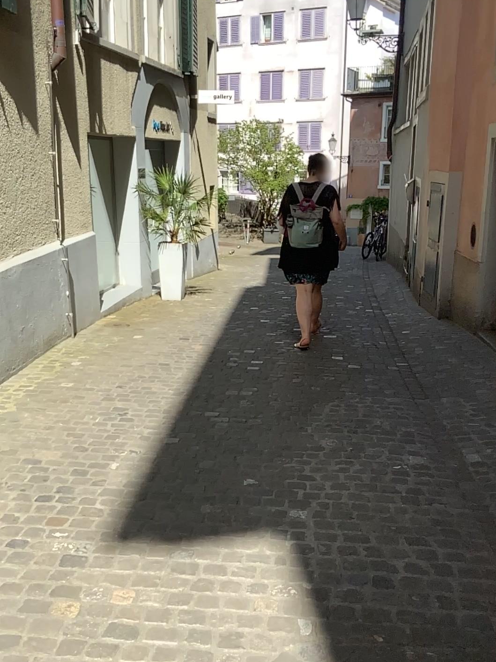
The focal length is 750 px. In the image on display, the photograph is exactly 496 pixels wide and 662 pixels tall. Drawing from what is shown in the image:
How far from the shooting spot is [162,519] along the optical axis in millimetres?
2987

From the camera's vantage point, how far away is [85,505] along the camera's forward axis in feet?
10.1

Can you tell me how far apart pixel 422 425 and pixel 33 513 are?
7.43 feet

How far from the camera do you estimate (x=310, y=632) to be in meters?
2.26

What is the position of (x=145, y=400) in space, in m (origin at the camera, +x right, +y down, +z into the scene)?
(-0.63, 0.43, 4.59)

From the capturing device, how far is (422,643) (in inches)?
87.6

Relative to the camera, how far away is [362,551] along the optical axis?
277 cm

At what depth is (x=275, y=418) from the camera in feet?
14.3

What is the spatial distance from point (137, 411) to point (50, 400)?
21.8 inches

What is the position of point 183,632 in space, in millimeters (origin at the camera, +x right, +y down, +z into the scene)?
(-195, 915, 2230)

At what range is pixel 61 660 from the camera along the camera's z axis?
81.6 inches

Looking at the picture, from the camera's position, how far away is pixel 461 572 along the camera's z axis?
264 cm

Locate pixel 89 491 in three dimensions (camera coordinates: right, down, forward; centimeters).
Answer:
(-69, 70, 322)

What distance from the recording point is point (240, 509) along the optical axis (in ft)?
10.2
